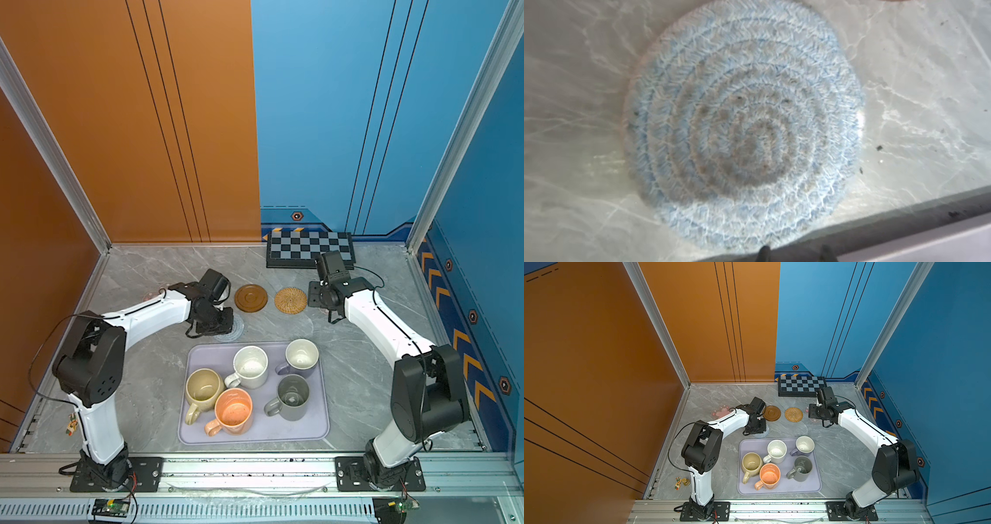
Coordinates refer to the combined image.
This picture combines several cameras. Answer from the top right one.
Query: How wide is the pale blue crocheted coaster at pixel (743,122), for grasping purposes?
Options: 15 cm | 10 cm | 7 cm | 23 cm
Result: 10 cm
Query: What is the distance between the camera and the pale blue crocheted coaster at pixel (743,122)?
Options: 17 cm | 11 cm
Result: 11 cm
